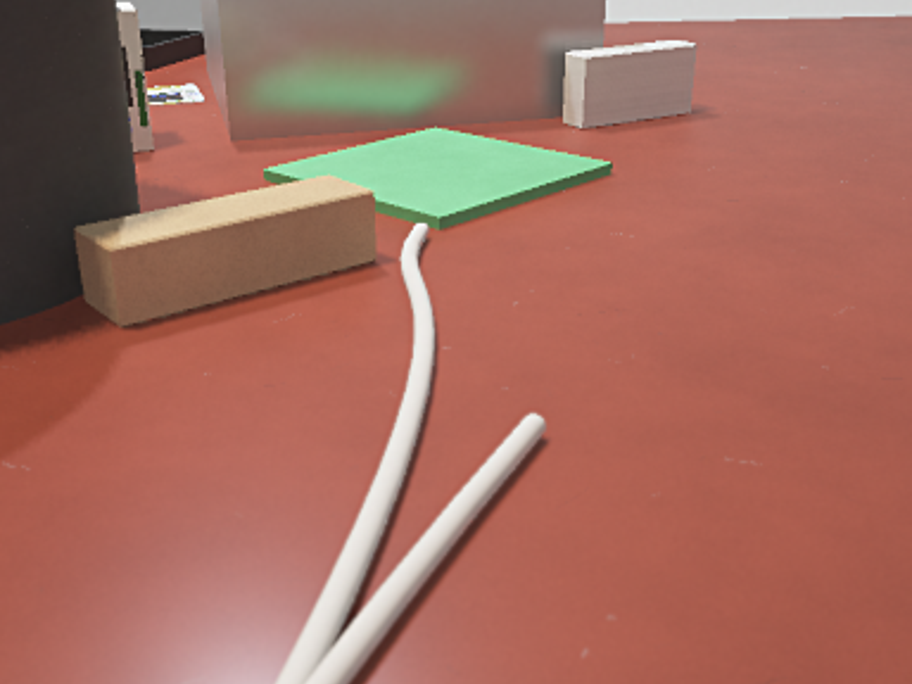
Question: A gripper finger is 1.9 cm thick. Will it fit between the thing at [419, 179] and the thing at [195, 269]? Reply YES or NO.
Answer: YES

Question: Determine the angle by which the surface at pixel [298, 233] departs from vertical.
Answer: approx. 0°

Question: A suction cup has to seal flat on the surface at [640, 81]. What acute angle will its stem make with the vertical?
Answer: approx. 90°

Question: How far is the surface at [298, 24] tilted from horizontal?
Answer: approx. 90°

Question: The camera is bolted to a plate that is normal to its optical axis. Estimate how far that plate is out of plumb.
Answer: approx. 23°

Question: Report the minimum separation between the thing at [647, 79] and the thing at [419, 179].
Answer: approx. 5.8 cm

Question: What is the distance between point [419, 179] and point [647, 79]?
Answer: approx. 16.7 cm

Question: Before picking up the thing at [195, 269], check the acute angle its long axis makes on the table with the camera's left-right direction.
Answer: approx. 39°

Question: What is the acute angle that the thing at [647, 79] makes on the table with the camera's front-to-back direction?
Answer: approx. 60°

